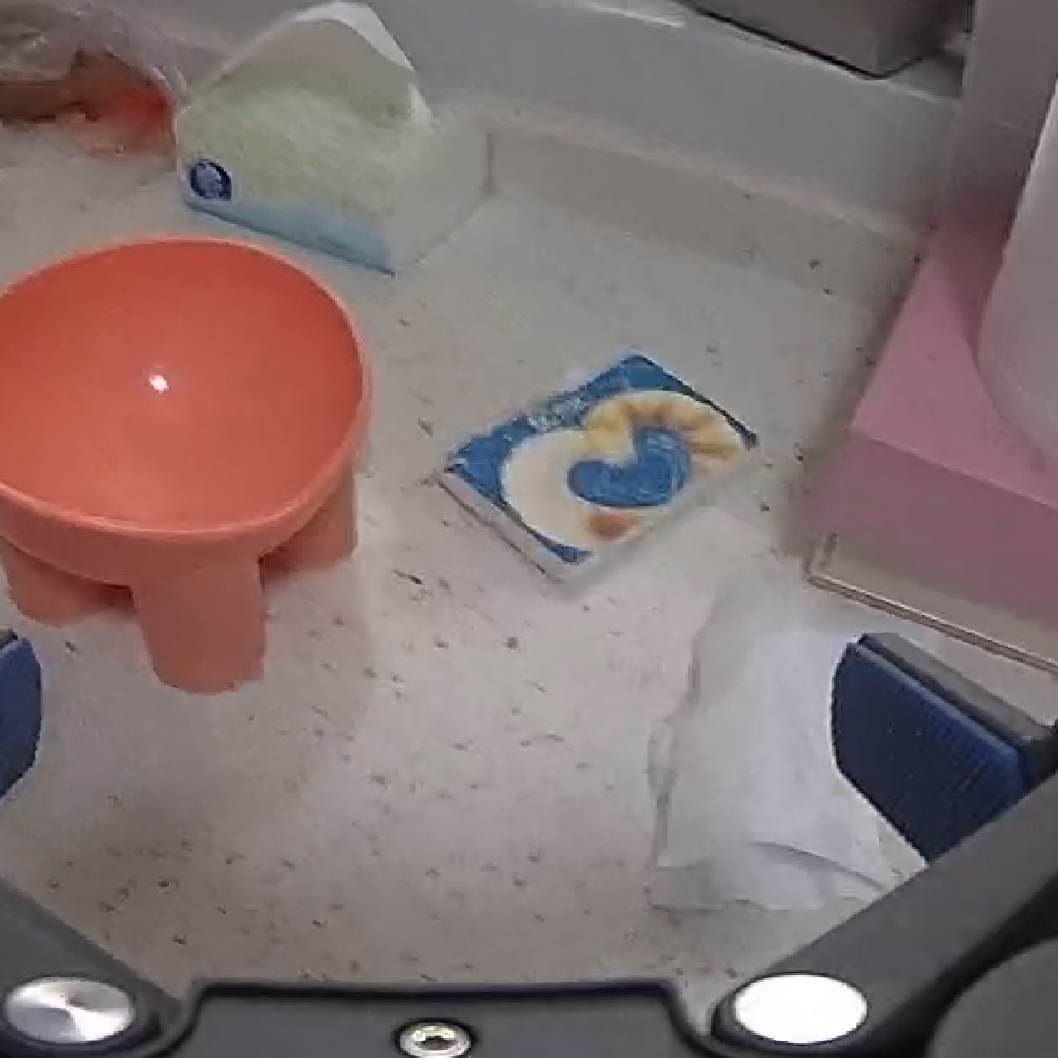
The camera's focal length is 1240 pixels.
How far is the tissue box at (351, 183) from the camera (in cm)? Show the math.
Actual span: about 12.8 cm
Edge pixels: (230, 56), (421, 256)
Span in the image = sqrt((421 - 230)^2 + (256 - 56)^2) = 277 px
Depth = focal length * actual span / span in the image = 1240 * 12.8 / 277 = 57.3 cm
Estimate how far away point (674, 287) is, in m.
0.548
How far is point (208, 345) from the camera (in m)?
0.404
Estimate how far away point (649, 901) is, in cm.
30.9
